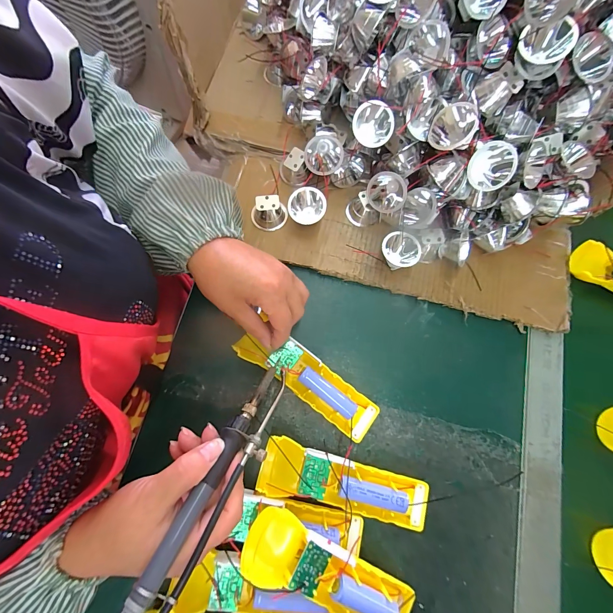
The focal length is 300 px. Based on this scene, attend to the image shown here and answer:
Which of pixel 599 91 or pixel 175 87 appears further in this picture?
pixel 175 87

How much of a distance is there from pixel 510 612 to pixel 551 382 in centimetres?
22.7

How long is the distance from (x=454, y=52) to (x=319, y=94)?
5.82 inches

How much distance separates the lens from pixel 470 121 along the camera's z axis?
281 millimetres

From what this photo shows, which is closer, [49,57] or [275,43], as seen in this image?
[49,57]

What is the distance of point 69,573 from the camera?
7.62 inches

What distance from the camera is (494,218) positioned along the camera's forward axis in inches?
13.46

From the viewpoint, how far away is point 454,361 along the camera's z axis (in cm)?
34.1

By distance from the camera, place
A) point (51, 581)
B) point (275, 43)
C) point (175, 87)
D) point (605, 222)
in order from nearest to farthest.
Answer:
point (51, 581)
point (275, 43)
point (605, 222)
point (175, 87)

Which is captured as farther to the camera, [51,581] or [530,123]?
[530,123]

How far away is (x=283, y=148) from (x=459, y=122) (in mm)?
206

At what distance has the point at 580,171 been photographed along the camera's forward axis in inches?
12.15

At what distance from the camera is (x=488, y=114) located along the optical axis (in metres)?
0.299

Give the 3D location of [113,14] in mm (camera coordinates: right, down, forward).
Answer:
(-264, -398, 405)

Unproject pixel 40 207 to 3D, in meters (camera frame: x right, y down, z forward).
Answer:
(-0.153, -0.057, 0.171)

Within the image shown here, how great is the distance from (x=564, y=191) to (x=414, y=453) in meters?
0.321

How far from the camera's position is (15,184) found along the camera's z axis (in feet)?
0.529

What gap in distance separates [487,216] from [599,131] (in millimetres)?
140

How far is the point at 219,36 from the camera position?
17.13 inches

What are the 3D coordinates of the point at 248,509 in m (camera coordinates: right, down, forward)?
(-0.053, 0.185, 0.271)

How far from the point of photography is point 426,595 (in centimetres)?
28.0

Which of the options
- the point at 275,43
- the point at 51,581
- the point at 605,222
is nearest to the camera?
the point at 51,581

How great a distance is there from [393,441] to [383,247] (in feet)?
0.691
